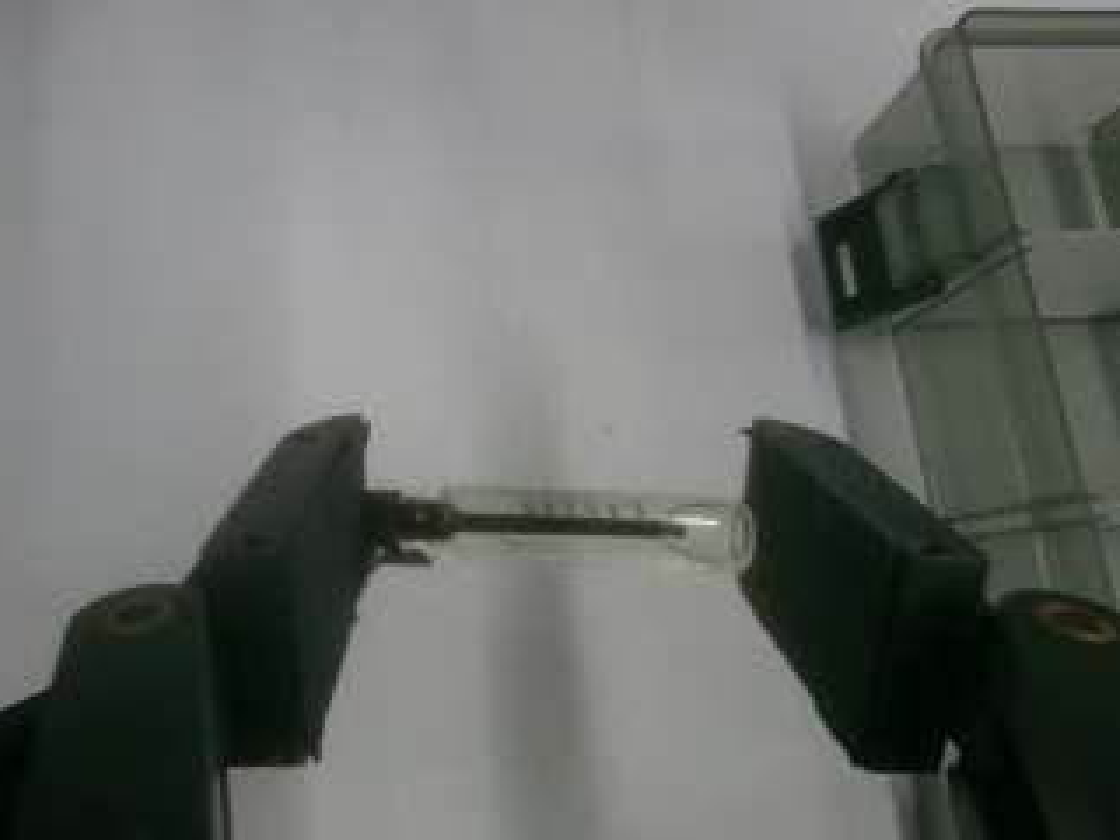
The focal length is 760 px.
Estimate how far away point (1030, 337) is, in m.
0.130
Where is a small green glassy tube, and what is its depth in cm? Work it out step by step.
Pixel: (488, 523)
Opposite edges: (406, 522), (753, 535)
Size in pixels = √((753 − 406)² + (535 − 522)²) = 347 px
Physical size ≈ 3.9 cm
Depth = focal length × physical size / size in pixels = 760 × 3.9 / 347 = 8.5 cm
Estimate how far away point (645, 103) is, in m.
0.184
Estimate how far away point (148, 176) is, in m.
0.169
